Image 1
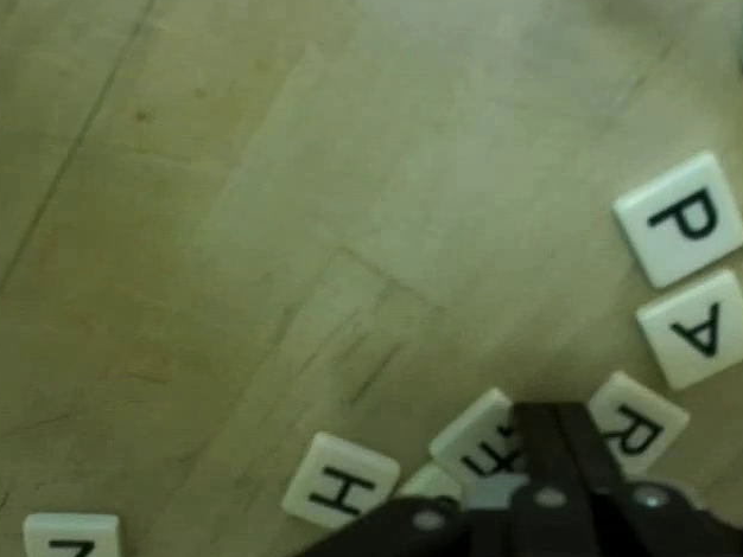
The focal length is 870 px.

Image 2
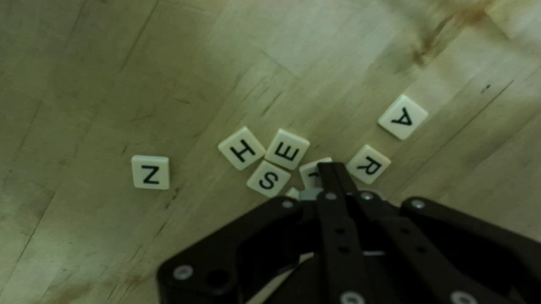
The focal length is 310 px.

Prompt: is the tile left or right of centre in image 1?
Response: Right.

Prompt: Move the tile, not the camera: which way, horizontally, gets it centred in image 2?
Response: Left.

